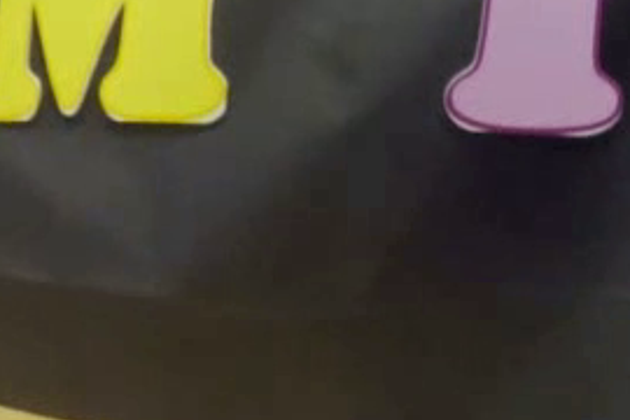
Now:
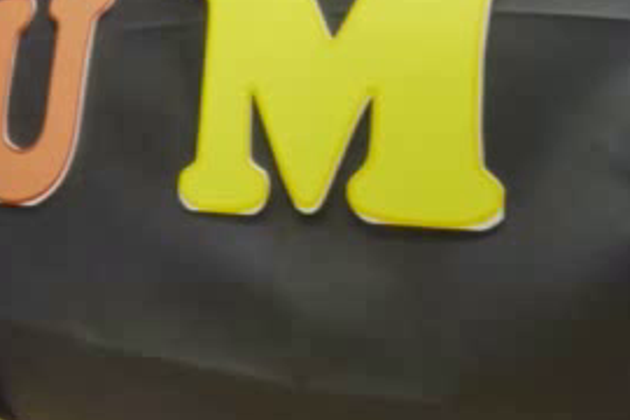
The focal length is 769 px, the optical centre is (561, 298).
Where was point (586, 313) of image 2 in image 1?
[313, 210]
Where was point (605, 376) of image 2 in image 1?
[335, 275]
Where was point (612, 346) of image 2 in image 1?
[340, 243]
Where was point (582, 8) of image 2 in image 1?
out of view
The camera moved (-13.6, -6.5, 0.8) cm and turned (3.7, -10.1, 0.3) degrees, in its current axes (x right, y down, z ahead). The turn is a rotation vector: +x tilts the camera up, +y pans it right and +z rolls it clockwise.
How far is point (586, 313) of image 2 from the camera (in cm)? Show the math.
In image 1: (313, 210)
Lens distortion: too large to triangulate
Depth ≈ 74.2 cm
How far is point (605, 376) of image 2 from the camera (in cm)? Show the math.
In image 1: (335, 275)
Lens distortion: too large to triangulate
Depth ≈ 76.2 cm
